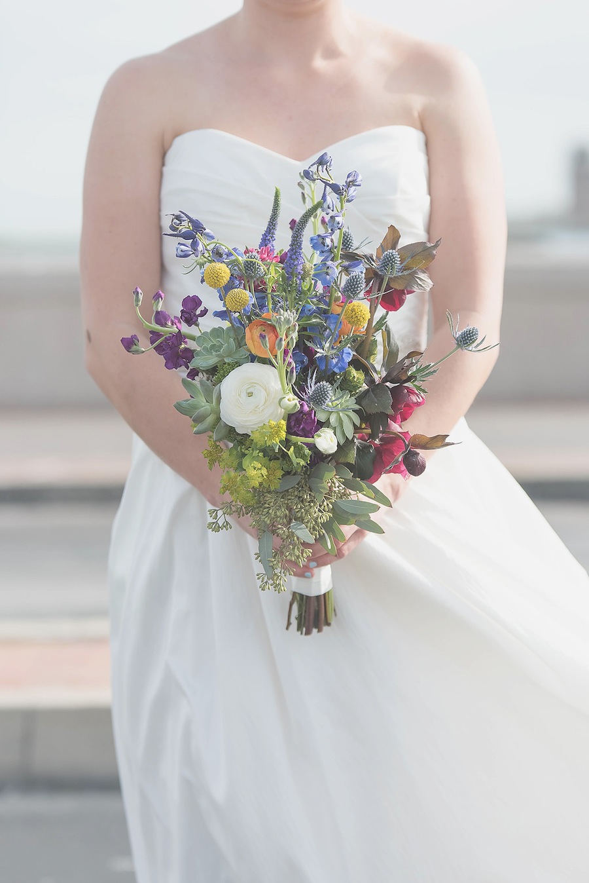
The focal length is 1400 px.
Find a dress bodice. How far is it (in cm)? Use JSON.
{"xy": [248, 197], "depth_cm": 160.4}
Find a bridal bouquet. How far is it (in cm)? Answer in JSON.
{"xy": [302, 380], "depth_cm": 134.7}
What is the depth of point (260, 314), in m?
1.33
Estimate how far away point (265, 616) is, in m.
1.57
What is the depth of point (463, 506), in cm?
162.0
